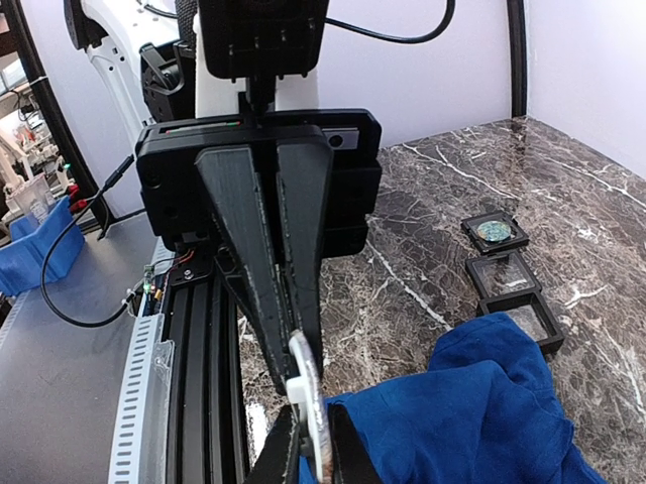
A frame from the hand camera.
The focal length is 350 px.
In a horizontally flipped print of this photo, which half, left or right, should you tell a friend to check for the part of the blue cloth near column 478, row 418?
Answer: left
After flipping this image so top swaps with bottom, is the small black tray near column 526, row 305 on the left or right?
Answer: right
